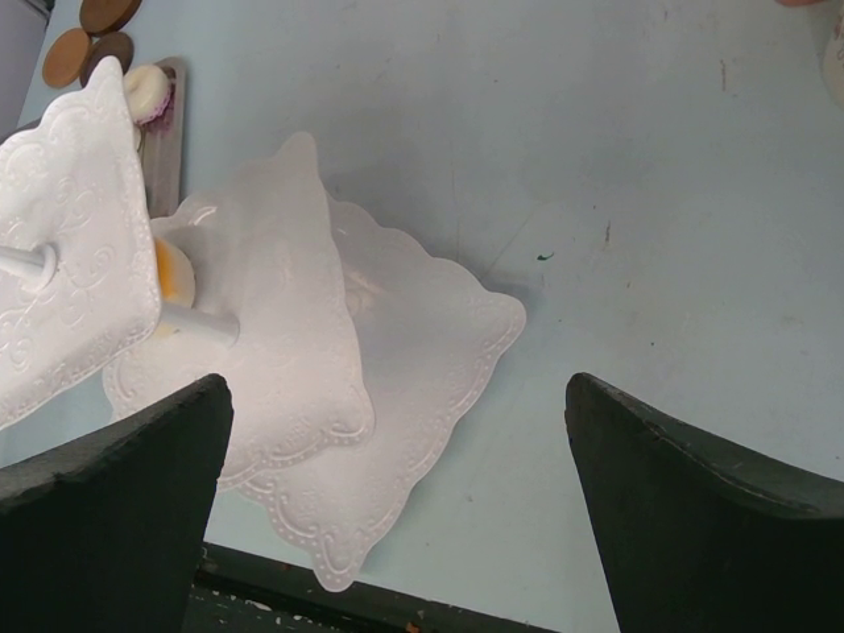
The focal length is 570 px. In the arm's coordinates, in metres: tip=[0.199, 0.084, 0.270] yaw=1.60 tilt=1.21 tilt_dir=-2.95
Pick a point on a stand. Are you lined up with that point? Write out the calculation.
Stand: pixel (284, 331)
Spot straight below the gripper: (563, 446)
Error right in the image ≈ -0.130 m
Error up in the image ≈ 0.062 m
Image right, in the arm's axes = (cos(yaw), sin(yaw)) = (cos(1.60), sin(1.60)) = (-0.029, 1.000)
Image up, in the arm's axes = (-sin(yaw), cos(yaw)) = (-1.000, -0.029)
Move = error right × image right + error up × image up = -0.130 × (-0.029, 1.000) + 0.062 × (-1.000, -0.029) = (-0.058, -0.132) m
New position = tip + move = (0.199, 0.084) + (-0.058, -0.132) = (0.141, -0.048) m
Distance to move = √((-0.058)² + (-0.132)²) = 0.144 m
Lined up (within 0.02 m)? 0.144 ≥ 0.02, so no
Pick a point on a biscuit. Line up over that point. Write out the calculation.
Biscuit: pixel (173, 271)
Spot straight below the gripper: (563, 446)
Error right in the image ≈ -0.203 m
Error up in the image ≈ 0.105 m
Image right, in the arm's axes = (cos(yaw), sin(yaw)) = (cos(1.60), sin(1.60)) = (-0.029, 1.000)
Image up, in the arm's axes = (-sin(yaw), cos(yaw)) = (-1.000, -0.029)
Move = error right × image right + error up × image up = -0.203 × (-0.029, 1.000) + 0.105 × (-1.000, -0.029) = (-0.099, -0.206) m
New position = tip + move = (0.199, 0.084) + (-0.099, -0.206) = (0.100, -0.122) m
Distance to move = √((-0.099)² + (-0.206)²) = 0.229 m
Already lined up (within 0.02 m)? 0.229 ≥ 0.02, so no
